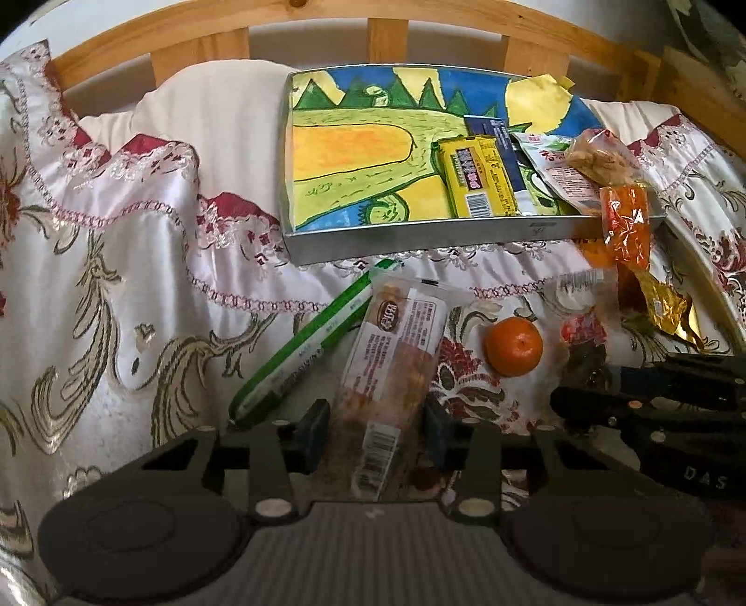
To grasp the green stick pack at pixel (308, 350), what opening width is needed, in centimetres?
1.8 cm
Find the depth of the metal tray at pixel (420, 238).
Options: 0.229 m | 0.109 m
0.229 m
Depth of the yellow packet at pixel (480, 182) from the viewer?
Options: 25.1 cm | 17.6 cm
25.1 cm
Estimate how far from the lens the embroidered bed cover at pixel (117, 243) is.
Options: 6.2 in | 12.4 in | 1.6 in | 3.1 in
6.2 in
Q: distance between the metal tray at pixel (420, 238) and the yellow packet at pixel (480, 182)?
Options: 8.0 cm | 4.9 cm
8.0 cm
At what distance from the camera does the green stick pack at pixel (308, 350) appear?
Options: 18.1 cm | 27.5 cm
18.1 cm
